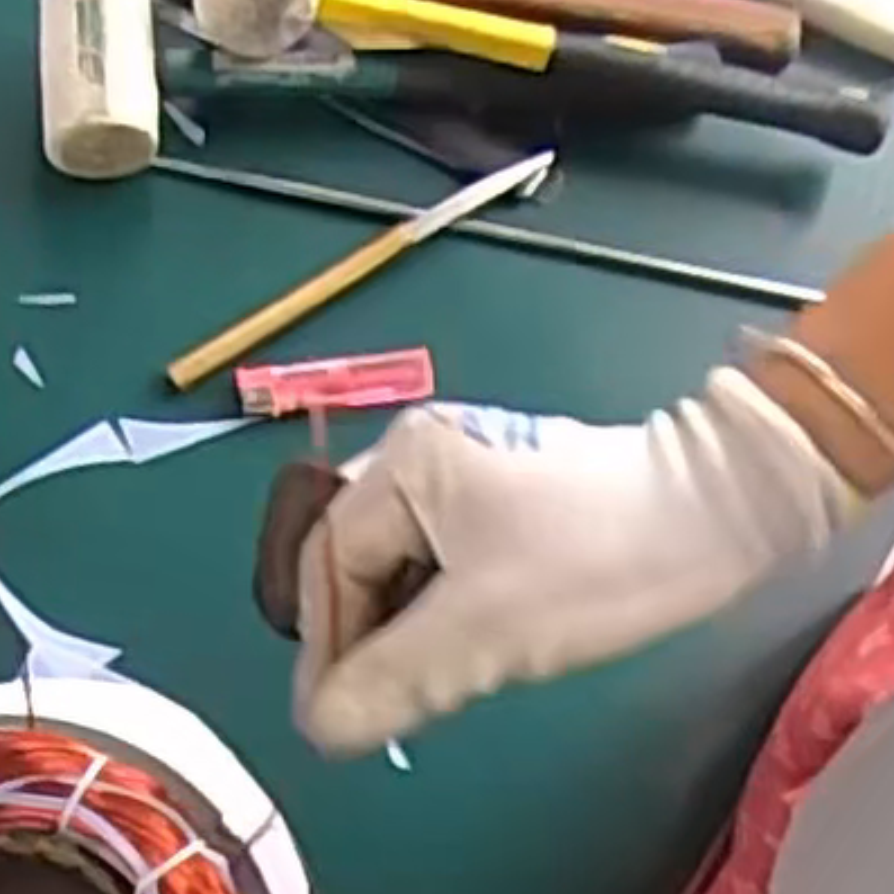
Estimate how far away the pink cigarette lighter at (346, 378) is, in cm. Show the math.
Opposite edges: (237, 394), (435, 373)
True size across the line of sight ≈ 8.1 cm
Size in the image = √((435 - 237)² + (394 - 373)²) = 199 px
Focal length ≈ 1520 px
Distance from the camera = focal length × true size / size in the image = 1520 × 8.1 / 199 = 61.9 cm
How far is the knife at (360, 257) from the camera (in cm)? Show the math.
Opposite edges: (167, 381), (554, 152)
True size across the line of sight ≈ 18.6 cm
Size in the image = √((554 - 167)² + (381 - 152)²) = 450 px
Distance from the camera = focal length × true size / size in the image = 1520 × 18.6 / 450 = 62.8 cm
